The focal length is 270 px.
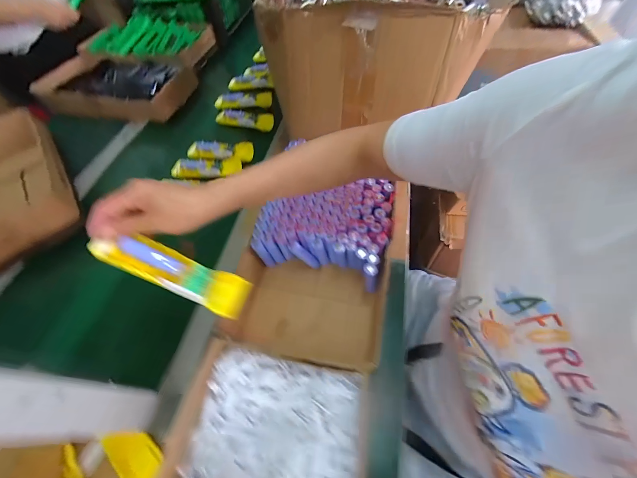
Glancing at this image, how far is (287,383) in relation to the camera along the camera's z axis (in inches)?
14.25

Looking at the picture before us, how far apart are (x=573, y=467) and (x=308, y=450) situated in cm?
25.1

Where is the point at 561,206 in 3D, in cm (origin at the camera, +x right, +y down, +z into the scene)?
(16.6, -2.2, 18.4)

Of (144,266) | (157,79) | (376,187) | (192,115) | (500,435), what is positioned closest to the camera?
(500,435)

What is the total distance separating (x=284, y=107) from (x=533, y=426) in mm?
625

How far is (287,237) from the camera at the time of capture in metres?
0.45

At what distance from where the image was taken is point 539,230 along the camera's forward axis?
197 millimetres

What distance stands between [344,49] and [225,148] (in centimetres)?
34.5

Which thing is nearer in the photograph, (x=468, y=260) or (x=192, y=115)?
(x=468, y=260)

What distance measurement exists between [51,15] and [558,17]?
1.86 m

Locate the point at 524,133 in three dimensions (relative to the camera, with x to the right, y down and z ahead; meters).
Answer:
(0.144, -0.074, 0.189)

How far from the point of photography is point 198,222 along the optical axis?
12.73 inches

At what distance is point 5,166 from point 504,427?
1063 mm

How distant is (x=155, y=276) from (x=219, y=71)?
881 mm

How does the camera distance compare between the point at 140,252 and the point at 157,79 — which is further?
the point at 157,79

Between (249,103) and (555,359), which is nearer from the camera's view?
(555,359)

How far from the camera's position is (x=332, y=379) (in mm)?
350

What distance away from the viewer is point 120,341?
0.78 metres

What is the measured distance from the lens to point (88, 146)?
66.4 cm

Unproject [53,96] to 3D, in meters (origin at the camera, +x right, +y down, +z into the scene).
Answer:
(-0.690, -0.371, 0.704)

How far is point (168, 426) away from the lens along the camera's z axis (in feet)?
1.19

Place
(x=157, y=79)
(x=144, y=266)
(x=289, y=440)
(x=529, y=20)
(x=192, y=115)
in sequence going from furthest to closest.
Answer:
(x=529, y=20), (x=192, y=115), (x=157, y=79), (x=289, y=440), (x=144, y=266)

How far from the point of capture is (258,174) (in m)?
0.34
